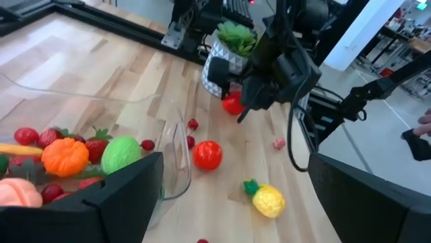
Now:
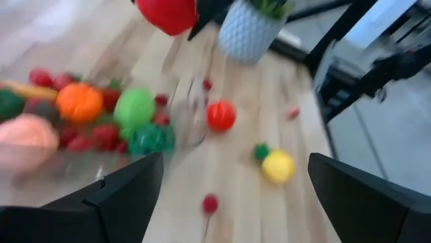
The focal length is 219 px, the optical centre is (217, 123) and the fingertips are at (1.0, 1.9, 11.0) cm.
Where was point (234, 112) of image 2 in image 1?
[221, 149]
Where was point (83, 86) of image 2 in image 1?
[69, 140]
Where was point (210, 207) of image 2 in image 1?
out of view
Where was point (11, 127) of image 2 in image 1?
out of view
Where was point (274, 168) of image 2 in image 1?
[265, 203]
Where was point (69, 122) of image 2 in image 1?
[54, 178]
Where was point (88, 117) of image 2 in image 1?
[74, 172]
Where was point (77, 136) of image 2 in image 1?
[62, 192]
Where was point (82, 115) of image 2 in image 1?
[67, 170]
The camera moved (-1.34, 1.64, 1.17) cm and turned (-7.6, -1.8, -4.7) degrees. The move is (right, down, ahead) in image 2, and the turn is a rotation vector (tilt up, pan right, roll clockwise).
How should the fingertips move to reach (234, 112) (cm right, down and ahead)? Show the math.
Match in image 1: (221, 149)
Lens distortion: small
Corrected for the turn = (221, 149) rotated by (7.6, 1.8, 4.7) degrees = (227, 120)
Disparity in y = 120 - 112 = 8 px, too small to triangulate
Depth ≈ 37.3 cm
Right of the camera ≈ 2.8 cm
Down from the camera ≈ -2.0 cm
Offset = (right, down, depth) - fingertips = (2.8, -2.0, 37.3) - (1.0, 1.9, 11.0) = (1.8, -3.9, 26.3) cm
Between the fingers? no
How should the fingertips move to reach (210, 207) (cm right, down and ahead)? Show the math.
Match in image 1: out of view, so can't triangulate
Depth ≈ 29.4 cm
Right of the camera = (x - centre x) × depth / focal length = (210 - 217) × 29.4 / 219 = -0.9 cm
Down from the camera = (y - centre y) × depth / focal length = (207 - 123) × 29.4 / 219 = 11.3 cm
Offset = (right, down, depth) - fingertips = (-0.9, 11.3, 29.4) - (1.0, 1.9, 11.0) = (-1.9, 9.4, 18.4) cm
Between the fingers? no
